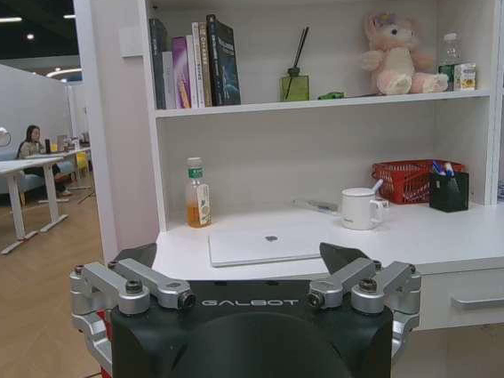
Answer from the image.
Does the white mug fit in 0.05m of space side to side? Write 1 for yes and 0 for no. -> 0
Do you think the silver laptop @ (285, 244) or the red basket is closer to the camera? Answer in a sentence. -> The nearer to the camera, of the silver laptop @ (285, 244) and the red basket, is the silver laptop.
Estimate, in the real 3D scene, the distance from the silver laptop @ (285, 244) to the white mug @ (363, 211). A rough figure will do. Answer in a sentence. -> The distance separating the silver laptop @ (285, 244) and the white mug @ (363, 211) is roughly 0.24m.
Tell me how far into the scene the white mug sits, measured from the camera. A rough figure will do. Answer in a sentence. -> The range from the camera to the white mug is 0.90m.
